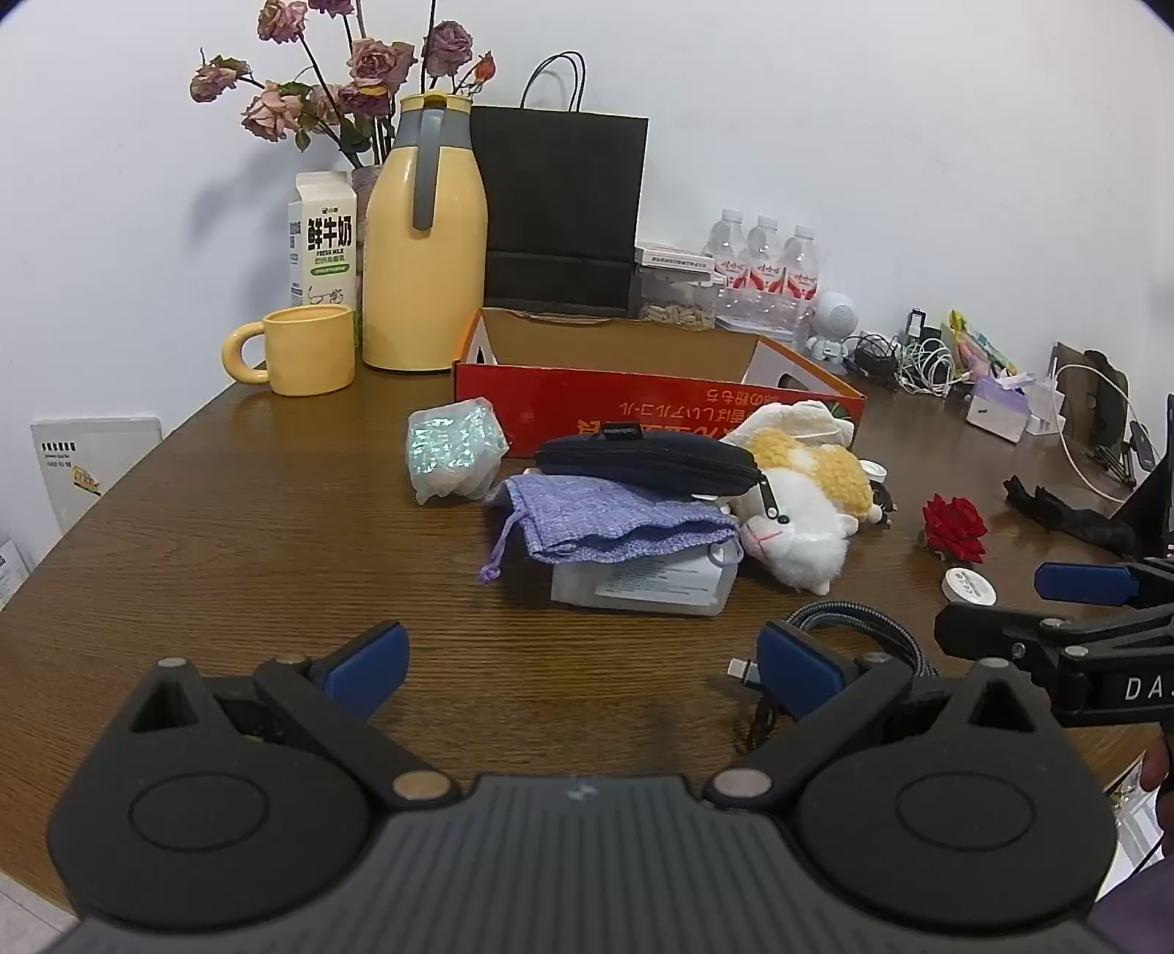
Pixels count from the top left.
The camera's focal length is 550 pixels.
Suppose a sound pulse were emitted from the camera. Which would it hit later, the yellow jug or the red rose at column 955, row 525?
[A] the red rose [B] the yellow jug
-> B
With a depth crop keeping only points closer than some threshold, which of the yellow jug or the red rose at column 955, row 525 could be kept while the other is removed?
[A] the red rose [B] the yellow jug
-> A
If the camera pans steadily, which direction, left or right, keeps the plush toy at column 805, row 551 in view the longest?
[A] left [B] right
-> B
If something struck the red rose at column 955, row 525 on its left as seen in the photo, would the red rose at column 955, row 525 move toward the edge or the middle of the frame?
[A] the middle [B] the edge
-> B
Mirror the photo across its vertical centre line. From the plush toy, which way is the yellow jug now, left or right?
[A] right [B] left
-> A
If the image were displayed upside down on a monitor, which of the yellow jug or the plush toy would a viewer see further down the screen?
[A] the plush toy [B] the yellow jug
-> B
